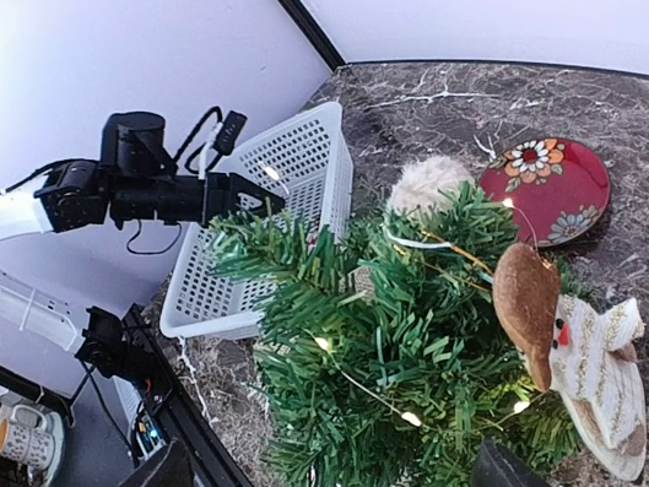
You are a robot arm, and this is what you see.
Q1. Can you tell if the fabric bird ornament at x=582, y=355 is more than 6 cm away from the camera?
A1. yes

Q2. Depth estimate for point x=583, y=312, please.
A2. about 15.4 cm

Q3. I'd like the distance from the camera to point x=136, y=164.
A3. about 42.7 cm

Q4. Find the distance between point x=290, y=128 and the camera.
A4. about 64.3 cm

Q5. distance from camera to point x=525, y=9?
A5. about 51.3 cm

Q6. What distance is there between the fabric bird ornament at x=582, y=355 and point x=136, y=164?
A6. about 44.0 cm

